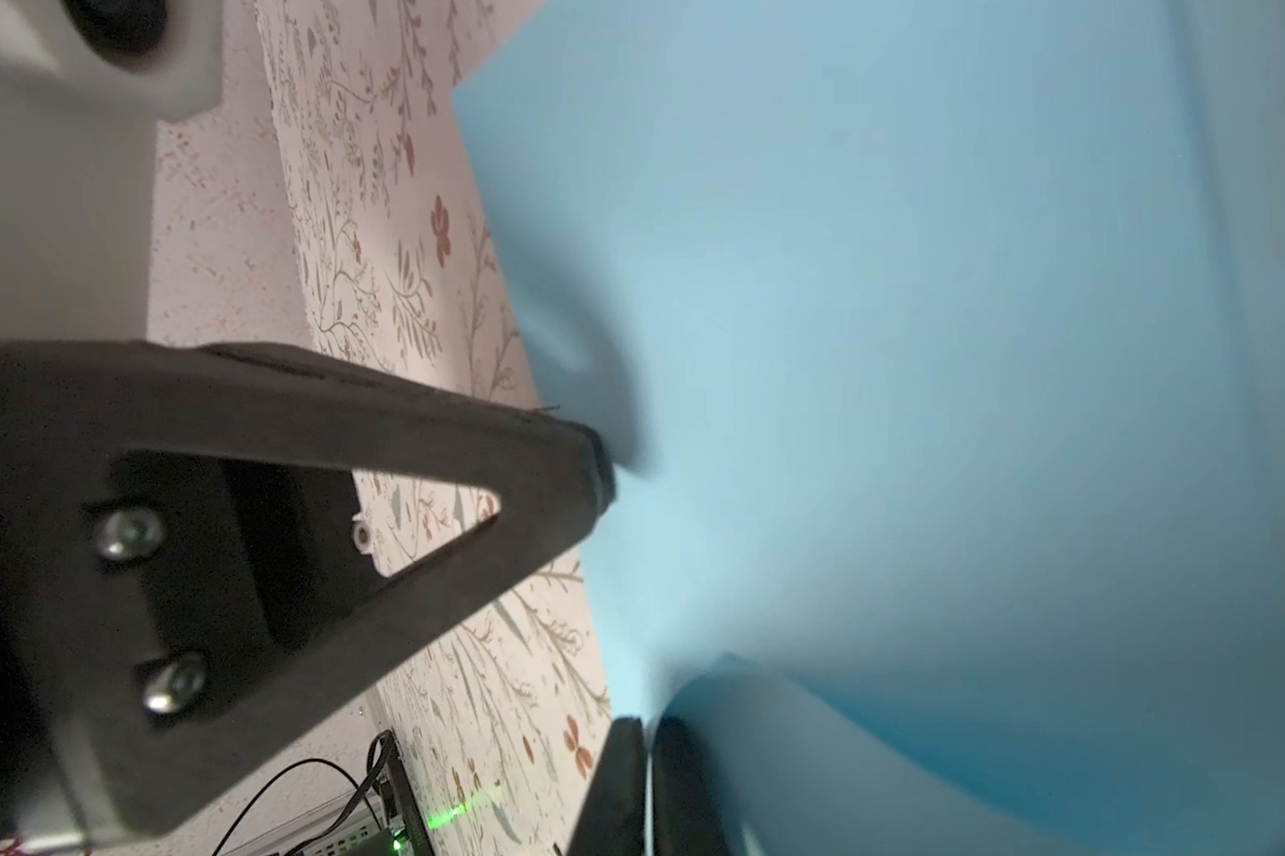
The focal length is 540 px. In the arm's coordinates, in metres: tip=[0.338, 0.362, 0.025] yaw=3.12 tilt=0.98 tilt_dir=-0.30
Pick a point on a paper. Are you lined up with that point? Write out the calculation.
Paper: pixel (924, 350)
Spot straight below the gripper: (661, 740)
Error right in the picture ≈ 0.041 m
Error up in the picture ≈ 0.068 m
Picture right, in the arm's axes = (cos(yaw), sin(yaw)) = (cos(3.12), sin(3.12)) = (-1.000, 0.022)
Picture up, in the arm's axes = (-sin(yaw), cos(yaw)) = (-0.022, -1.000)
Move = error right * picture right + error up * picture up = 0.041 * (-1.000, 0.022) + 0.068 * (-0.022, -1.000) = (-0.042, -0.067) m
Target = tip + move = (0.338, 0.362) + (-0.042, -0.067) = (0.296, 0.295) m
Distance to move = sqrt((-0.042)^2 + (-0.067)^2) = 0.079 m
Lined up (within 0.02 m)? 0.079 >= 0.02, so no
